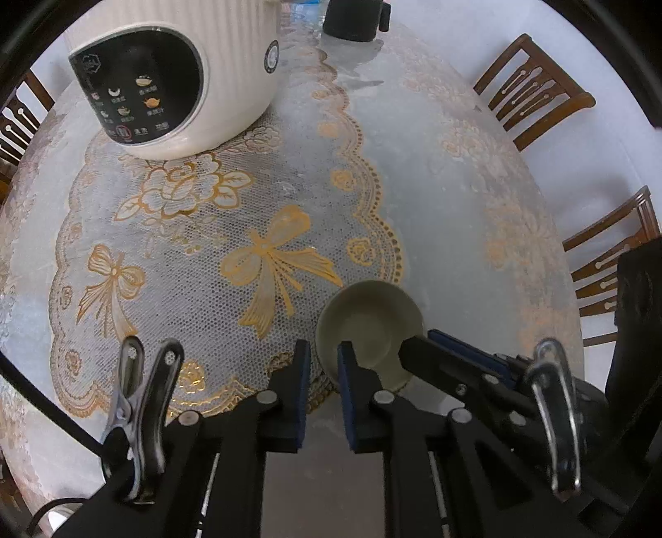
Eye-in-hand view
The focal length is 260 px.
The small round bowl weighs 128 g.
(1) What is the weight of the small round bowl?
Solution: 128 g
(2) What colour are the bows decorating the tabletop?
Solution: Gold.
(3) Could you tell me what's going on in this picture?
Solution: A black gripper reaches toward a small bowl on a table with gold bow and flower patterns, with a white appliance, a dark pitcher-like container and wooden chairs around it.
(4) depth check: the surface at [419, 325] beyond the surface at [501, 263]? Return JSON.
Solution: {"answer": false}
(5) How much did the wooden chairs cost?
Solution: Can't tell from the photo.
